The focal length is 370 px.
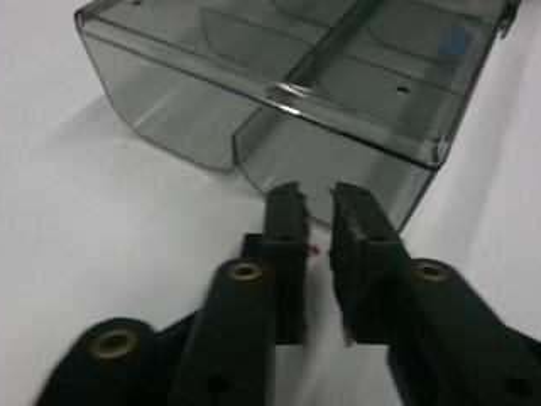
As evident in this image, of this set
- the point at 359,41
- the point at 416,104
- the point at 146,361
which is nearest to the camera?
the point at 146,361

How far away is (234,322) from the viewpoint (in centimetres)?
5.8

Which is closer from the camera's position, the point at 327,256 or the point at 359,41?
the point at 327,256

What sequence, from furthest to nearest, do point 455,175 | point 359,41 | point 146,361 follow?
point 359,41 → point 455,175 → point 146,361

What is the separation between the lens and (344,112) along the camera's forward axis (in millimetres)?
93

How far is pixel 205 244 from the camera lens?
0.421 ft

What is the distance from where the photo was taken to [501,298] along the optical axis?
116mm

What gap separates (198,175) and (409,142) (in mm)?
85

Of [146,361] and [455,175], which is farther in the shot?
[455,175]

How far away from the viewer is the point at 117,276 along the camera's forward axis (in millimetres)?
121

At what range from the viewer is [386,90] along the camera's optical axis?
174 millimetres

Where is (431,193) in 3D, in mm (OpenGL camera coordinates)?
(63, 4, -141)

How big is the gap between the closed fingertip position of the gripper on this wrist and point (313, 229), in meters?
0.013

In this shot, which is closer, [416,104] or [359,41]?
[416,104]

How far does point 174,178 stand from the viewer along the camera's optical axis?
0.476ft

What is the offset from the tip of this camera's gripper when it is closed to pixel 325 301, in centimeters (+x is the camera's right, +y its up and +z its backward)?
(0.4, -2.4, -0.3)

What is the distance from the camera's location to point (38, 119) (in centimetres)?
16.5

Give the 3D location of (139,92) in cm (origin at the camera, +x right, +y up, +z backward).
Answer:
(-4.6, 3.9, -13.1)

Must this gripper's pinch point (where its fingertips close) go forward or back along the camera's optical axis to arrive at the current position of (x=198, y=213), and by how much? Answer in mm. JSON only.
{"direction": "forward", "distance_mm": 22}

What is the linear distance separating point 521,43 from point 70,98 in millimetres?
243

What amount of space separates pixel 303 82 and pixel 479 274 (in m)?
0.100

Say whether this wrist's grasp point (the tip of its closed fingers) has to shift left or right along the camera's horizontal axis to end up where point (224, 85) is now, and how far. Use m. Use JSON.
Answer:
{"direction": "left", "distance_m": 0.027}

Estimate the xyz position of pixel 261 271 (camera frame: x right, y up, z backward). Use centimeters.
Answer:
(-0.2, -1.3, -7.0)

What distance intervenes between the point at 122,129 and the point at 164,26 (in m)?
0.047

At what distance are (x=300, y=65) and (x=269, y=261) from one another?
0.098m

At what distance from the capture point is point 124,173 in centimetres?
14.7

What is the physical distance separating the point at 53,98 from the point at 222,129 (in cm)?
10.0
